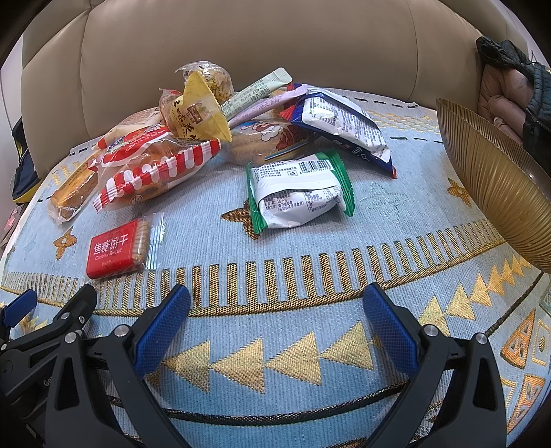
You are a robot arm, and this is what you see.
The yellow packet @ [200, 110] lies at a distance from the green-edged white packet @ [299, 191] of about 10.4 cm.
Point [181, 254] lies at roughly 12.4 cm from the camera.
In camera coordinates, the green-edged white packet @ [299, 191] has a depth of 12.7 cm.
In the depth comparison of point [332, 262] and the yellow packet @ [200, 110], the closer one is point [332, 262].
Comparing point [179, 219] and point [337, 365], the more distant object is point [179, 219].
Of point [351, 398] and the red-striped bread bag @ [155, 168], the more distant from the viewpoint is the red-striped bread bag @ [155, 168].
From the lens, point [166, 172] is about 13.6 cm away.
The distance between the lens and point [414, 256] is 11.4 cm.
